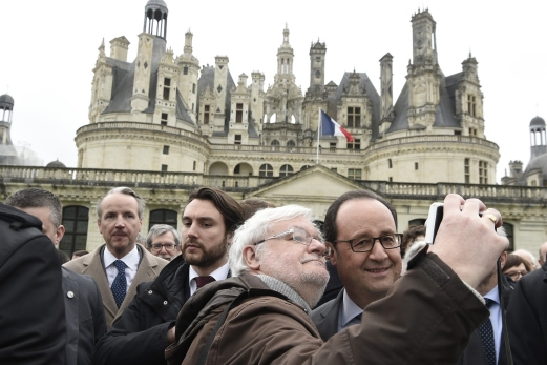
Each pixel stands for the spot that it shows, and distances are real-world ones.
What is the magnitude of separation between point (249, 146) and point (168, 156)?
941 cm

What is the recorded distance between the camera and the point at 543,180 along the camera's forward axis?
47386mm

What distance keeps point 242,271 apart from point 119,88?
1528 inches

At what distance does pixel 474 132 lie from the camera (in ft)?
121

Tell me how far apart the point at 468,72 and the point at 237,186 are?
22.3 meters

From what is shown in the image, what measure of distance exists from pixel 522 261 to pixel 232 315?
5793 millimetres

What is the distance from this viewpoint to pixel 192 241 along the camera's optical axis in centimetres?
355

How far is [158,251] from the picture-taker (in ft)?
21.5

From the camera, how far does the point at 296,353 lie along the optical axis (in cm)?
138

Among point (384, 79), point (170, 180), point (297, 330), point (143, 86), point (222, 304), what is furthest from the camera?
point (384, 79)

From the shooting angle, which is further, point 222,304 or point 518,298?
point 518,298

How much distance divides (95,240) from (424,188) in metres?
17.2

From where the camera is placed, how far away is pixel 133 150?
33.1 m

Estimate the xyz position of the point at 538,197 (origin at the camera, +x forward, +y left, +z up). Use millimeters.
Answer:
(26082, -14219, -789)

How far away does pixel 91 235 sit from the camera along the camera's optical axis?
79.0 feet

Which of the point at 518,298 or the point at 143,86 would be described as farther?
the point at 143,86

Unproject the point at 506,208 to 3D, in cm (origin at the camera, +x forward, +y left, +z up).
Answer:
(2578, -1237, -139)

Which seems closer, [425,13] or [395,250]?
[395,250]

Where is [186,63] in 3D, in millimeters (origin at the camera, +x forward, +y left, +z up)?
(42023, 7402, 10082)

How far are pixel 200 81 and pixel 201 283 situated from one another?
50.9 metres

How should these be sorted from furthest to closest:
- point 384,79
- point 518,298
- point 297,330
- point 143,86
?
point 384,79 > point 143,86 > point 518,298 > point 297,330

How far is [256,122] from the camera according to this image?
156 feet

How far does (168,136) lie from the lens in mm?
33826
